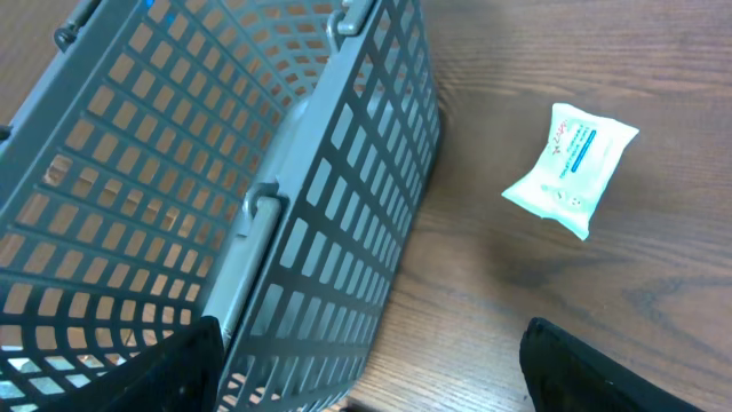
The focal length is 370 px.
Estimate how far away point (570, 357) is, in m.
0.074
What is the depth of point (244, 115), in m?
0.465
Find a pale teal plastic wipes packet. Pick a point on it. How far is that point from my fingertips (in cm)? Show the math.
Where the fingertips would meet: pixel (364, 337), depth: about 9.5 cm
Pale teal plastic wipes packet: pixel (557, 192), depth: about 36.4 cm
Forward = object depth - fingertip depth = 36.4 - 9.5 = 26.9 cm
Right of the fingertips: about 18.7 cm
Down from the fingertips: about -4.7 cm
Total distance = sqrt(forward^2 + right^2 + down^2) = sqrt(26.9^2 + 18.7^2 + (-4.7)^2) = 33.1 cm
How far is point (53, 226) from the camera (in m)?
0.308
